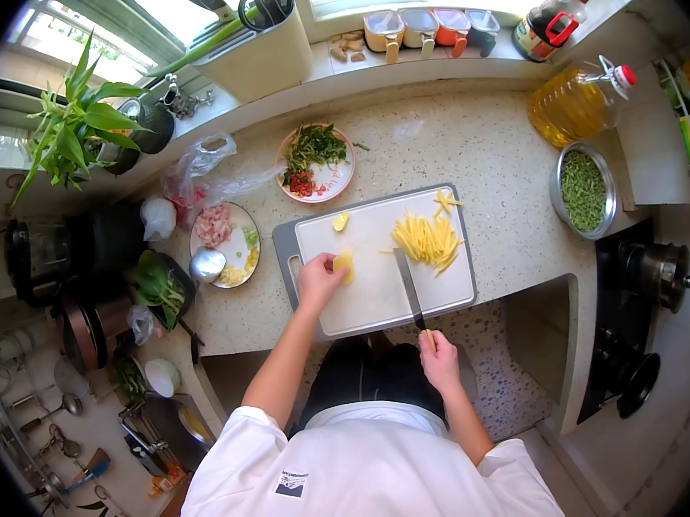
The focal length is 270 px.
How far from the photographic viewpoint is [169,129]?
453 millimetres

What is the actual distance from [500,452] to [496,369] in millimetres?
1353

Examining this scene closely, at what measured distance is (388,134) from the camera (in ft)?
1.835

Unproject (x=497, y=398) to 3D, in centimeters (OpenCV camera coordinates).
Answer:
(99.9, 94.1, 137.9)

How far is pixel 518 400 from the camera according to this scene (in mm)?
1389

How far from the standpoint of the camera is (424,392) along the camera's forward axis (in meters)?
0.621

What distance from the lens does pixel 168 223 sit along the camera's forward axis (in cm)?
54.9

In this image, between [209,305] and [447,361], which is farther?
[209,305]

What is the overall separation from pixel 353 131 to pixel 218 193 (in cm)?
33.9

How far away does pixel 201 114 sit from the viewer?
1.480ft

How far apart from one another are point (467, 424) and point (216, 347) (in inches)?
25.74

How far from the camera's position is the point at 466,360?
1.244m

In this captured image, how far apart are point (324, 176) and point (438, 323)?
43.64 inches

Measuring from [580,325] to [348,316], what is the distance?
725mm

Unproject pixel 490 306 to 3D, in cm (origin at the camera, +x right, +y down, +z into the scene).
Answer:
(82.3, 27.9, 133.2)

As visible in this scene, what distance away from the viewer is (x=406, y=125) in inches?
21.85

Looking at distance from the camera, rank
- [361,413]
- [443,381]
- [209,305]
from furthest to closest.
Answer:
[209,305], [361,413], [443,381]

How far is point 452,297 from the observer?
58.1cm

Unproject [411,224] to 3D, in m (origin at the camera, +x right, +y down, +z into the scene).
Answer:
(0.143, -0.072, 0.561)

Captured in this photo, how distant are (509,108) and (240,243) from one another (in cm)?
77.9

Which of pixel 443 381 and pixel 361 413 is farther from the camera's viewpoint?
pixel 361 413

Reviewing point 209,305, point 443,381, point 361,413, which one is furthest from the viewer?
point 209,305
